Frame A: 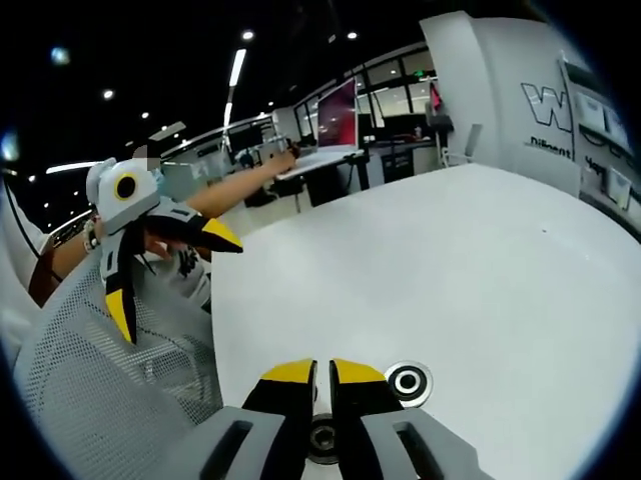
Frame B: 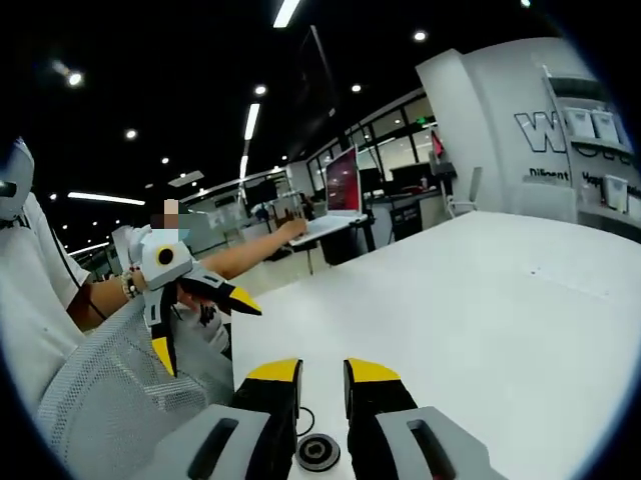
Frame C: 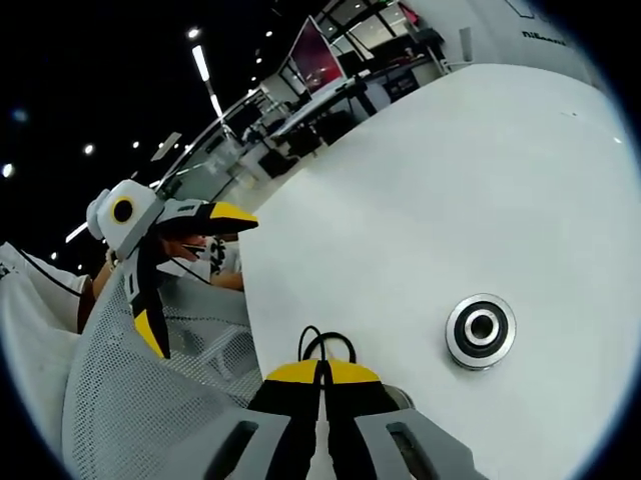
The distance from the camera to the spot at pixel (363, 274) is 17.7 centimetres.
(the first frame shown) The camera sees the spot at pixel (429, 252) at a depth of 28.5 centimetres.
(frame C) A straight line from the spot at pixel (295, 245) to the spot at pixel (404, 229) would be 14.2 centimetres long.
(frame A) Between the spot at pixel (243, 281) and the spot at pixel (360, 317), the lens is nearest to the spot at pixel (360, 317).
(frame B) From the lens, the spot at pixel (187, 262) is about 24.5 centimetres away.
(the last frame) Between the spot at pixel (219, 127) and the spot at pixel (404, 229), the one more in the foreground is the spot at pixel (404, 229).
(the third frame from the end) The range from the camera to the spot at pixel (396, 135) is 202.0 centimetres.
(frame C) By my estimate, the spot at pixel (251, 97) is 332.9 centimetres from the camera.
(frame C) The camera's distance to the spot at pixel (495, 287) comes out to 10.2 centimetres.
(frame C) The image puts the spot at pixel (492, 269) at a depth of 10.9 centimetres.
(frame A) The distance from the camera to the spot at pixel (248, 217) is 276.6 centimetres.
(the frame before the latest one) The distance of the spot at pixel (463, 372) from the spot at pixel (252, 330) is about 37.4 centimetres.
